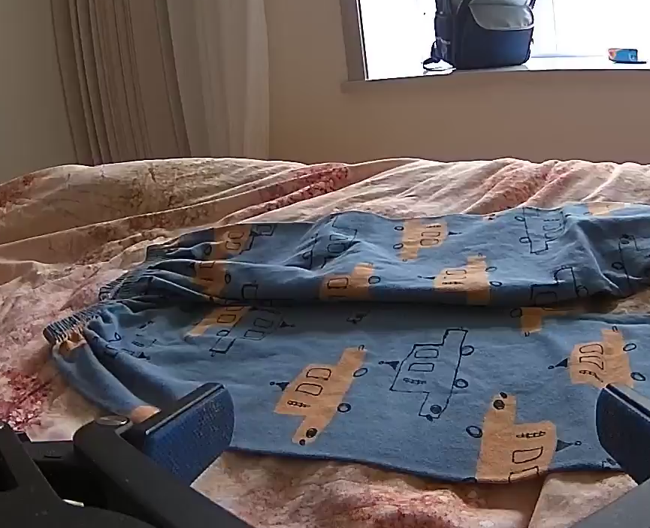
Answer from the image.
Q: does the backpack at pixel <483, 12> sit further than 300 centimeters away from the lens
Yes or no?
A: no
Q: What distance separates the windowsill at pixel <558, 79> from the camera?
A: 162.7 centimeters
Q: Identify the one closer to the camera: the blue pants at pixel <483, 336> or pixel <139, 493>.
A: pixel <139, 493>
